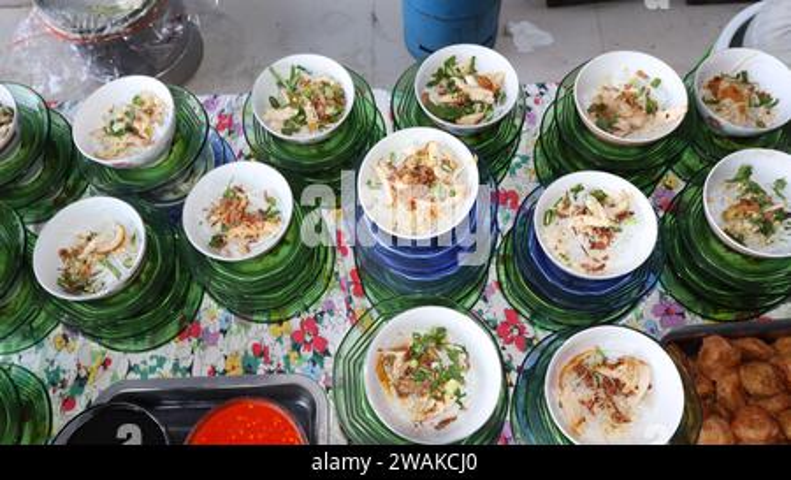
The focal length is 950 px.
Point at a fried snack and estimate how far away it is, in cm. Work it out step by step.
Position in the image: (754, 426)
Edge pixels: (733, 419), (781, 435)
Size in pixels = √((781 - 733)² + (435 - 419)²) = 51 px
Physical size ≈ 4.7 cm
Distance = focal length · physical size / size in pixels = 950 · 4.7 / 51 = 87.5 cm
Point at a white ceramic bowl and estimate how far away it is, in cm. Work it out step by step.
Position in the image: (656, 400)
Edge pixels: (558, 350), (682, 415)
Size in pixels = √((682 - 558)² + (415 - 350)²) = 140 px
Physical size ≈ 12.9 cm
Distance = focal length · physical size / size in pixels = 950 · 12.9 / 140 = 87.5 cm
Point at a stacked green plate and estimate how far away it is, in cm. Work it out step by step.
Position in the image: (538, 408)
Edge pixels: (514, 394), (698, 415)
Size in pixels = √((698 - 514)² + (415 - 394)²) = 185 px
Physical size ≈ 17.9 cm
Distance = focal length · physical size / size in pixels = 950 · 17.9 / 185 = 91.9 cm
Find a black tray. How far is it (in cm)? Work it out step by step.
Position in the image: (220, 391)
Edge pixels: (99, 396), (327, 403)
Size in pixels = √((327 - 99)² + (403 - 396)²) = 228 px
Physical size ≈ 23.0 cm
Distance = focal length · physical size / size in pixels = 950 · 23.0 / 228 = 95.8 cm
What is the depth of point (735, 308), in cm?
96.6
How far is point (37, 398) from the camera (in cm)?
95.4
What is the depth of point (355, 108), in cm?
104.6
